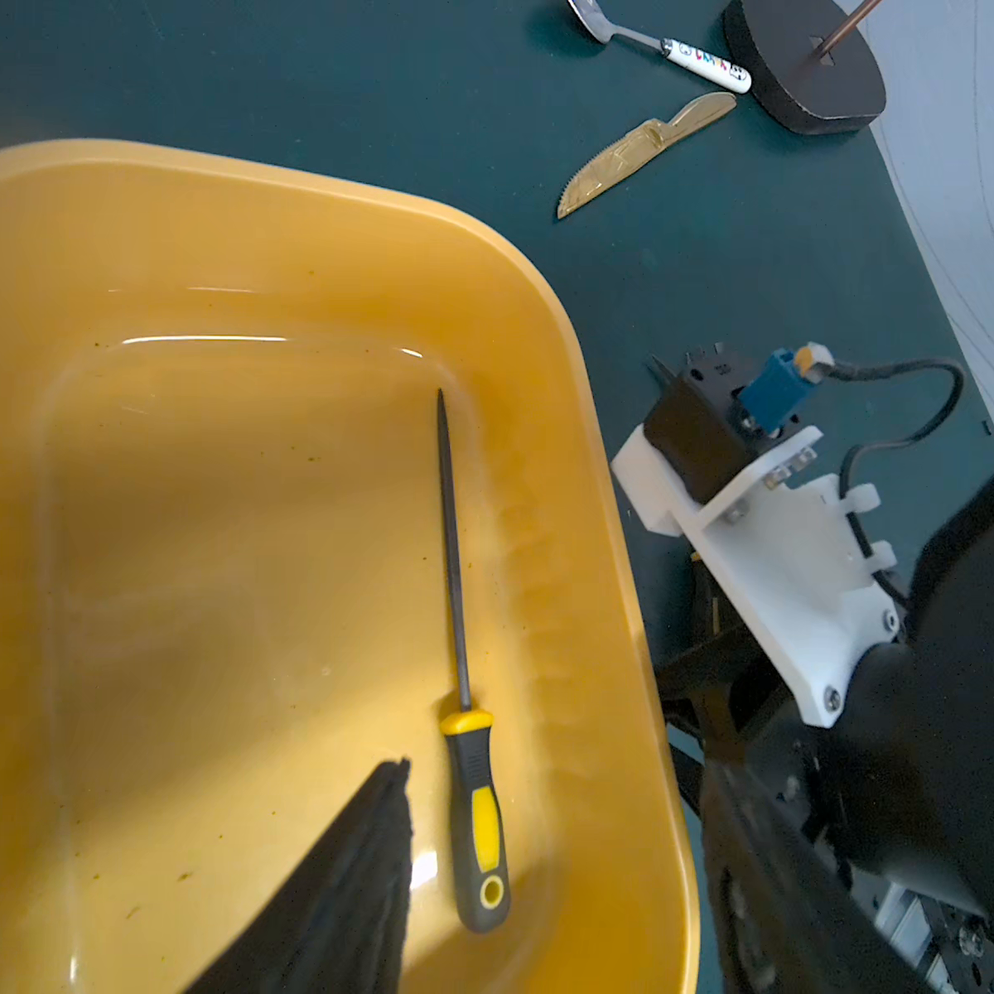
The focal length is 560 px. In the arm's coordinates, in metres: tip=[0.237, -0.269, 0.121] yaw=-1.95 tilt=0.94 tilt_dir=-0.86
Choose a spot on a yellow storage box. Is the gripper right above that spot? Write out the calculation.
Yellow storage box: pixel (206, 190)
Spot straight below the gripper: (390, 747)
Offset right in the image: about -0.074 m
Offset up in the image: about 0.130 m
Image right, in the arm's axes = (cos(yaw), sin(yaw)) = (cos(-1.95), sin(-1.95)) = (-0.370, -0.929)
Image up, in the arm's axes = (-sin(yaw), cos(yaw)) = (0.929, -0.370)
Move = offset right * image right + offset up * image up = -0.074 * (-0.370, -0.929) + 0.130 * (0.929, -0.370) = (0.148, 0.021) m
Target = tip + move = (0.237, -0.269) + (0.148, 0.021) = (0.385, -0.248) m
Length of the move = sqrt(0.148^2 + 0.021^2) = 0.149 m
Lined up (within 0.02 m)? 0.149 >= 0.02, so no
